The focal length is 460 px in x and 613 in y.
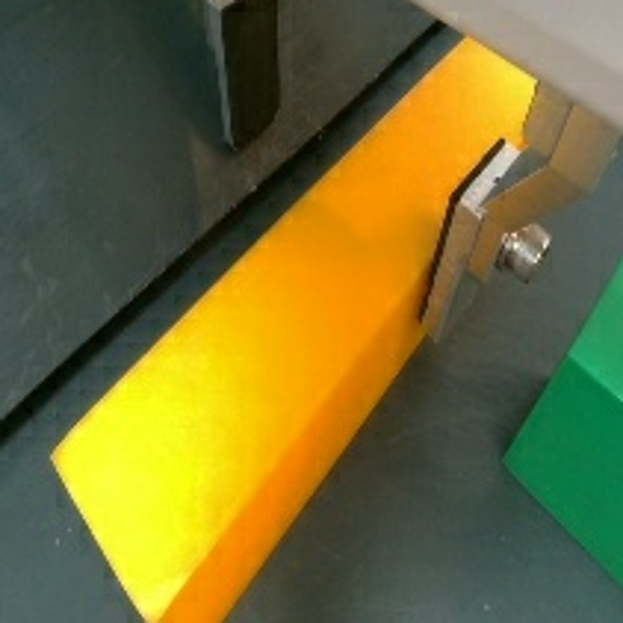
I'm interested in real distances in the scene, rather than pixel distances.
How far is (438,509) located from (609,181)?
132 millimetres

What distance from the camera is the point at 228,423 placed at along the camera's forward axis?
10.0 centimetres

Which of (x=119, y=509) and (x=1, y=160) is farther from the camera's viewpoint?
(x=1, y=160)

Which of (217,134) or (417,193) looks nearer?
(417,193)

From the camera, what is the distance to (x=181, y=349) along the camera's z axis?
0.108m

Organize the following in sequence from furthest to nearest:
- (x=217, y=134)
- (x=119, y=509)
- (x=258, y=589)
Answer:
(x=217, y=134), (x=258, y=589), (x=119, y=509)

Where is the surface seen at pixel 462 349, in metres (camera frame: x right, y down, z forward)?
(0.049, 0.009, 0.151)

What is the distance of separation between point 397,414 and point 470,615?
0.044 meters

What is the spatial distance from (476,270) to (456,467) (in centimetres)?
4.6

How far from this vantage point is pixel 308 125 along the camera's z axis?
187 mm

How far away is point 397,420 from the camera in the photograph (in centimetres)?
14.0

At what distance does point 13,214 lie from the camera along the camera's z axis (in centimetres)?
13.1

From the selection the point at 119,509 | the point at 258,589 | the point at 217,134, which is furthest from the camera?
the point at 217,134

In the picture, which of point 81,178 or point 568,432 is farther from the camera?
point 81,178

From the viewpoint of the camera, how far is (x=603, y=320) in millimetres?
102

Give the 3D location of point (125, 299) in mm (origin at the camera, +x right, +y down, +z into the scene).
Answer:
(-60, -3, 149)

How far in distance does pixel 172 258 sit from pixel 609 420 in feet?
0.423

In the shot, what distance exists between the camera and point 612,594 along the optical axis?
0.118m

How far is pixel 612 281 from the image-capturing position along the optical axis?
10.6cm

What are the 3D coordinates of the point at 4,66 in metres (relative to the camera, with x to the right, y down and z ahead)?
(-0.088, -0.053, 0.129)

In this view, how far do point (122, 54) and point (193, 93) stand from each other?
0.080 ft

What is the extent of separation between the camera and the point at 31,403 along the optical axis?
0.143 meters

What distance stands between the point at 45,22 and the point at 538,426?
6.36 inches
